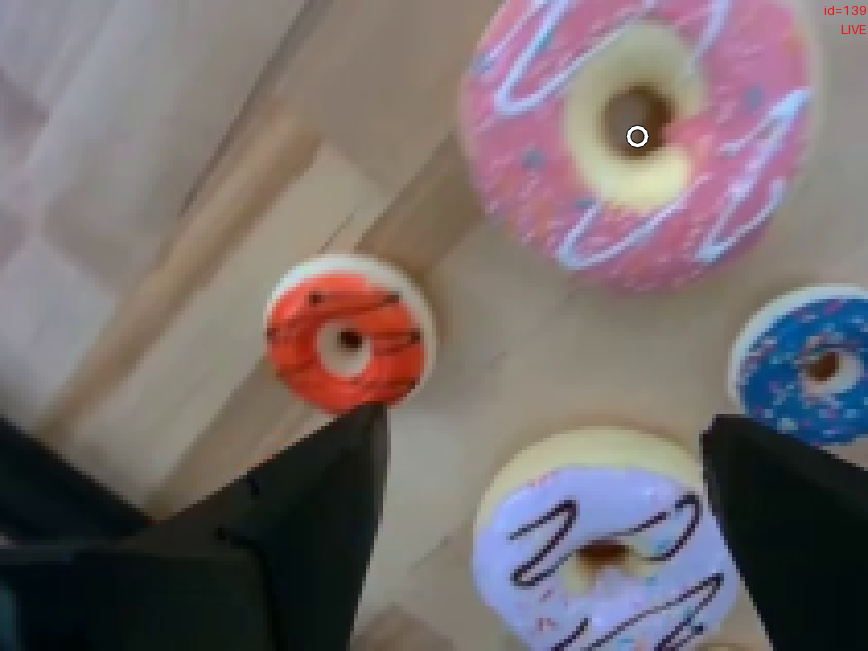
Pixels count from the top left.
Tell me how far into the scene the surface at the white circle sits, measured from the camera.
6.0 in.
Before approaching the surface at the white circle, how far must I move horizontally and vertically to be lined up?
Right by 1.0 in and up by 2.0 in.
